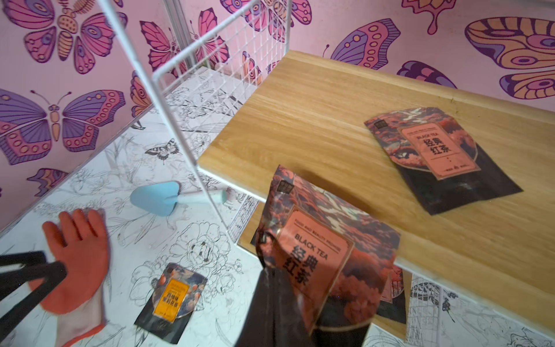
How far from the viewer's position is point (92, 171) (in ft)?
1.486

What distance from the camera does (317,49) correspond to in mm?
478

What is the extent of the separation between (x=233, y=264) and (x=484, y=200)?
13.24 inches

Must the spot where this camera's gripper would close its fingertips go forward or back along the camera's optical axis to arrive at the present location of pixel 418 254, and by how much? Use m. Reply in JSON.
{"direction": "forward", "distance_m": 0.025}

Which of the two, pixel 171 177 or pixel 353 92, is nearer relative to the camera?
pixel 353 92

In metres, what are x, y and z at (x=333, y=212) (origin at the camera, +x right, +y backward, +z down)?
(0.035, -0.110, 0.022)

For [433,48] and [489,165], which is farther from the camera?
[433,48]

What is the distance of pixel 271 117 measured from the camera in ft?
0.611

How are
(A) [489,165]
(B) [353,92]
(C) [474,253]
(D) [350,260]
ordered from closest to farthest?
1. (D) [350,260]
2. (C) [474,253]
3. (A) [489,165]
4. (B) [353,92]

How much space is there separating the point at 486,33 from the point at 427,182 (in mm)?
389

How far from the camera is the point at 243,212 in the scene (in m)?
0.402

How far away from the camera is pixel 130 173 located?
45.1 centimetres

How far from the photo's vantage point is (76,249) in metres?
0.350

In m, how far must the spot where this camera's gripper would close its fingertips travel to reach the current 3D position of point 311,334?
0.026

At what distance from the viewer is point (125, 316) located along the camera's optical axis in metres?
0.314

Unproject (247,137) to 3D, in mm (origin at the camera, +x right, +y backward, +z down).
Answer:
(-22, -173, -27)

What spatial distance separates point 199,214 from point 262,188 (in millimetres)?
300

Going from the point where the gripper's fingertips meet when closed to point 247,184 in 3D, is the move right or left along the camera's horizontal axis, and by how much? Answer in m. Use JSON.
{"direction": "left", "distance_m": 0.020}

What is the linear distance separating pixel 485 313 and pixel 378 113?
377 millimetres

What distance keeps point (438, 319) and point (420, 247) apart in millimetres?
306

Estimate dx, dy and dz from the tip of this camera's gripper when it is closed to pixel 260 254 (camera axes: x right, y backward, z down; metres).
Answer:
(-0.007, -0.010, -0.008)

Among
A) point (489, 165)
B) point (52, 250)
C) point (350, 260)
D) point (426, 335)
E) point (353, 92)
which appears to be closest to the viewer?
point (350, 260)

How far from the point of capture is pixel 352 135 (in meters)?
0.174

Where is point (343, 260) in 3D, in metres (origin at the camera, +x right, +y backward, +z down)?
(0.035, -0.096, 0.041)

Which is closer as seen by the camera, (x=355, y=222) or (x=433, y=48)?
(x=355, y=222)

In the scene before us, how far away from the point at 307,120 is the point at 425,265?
0.132 meters

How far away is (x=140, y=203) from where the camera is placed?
1.298 feet
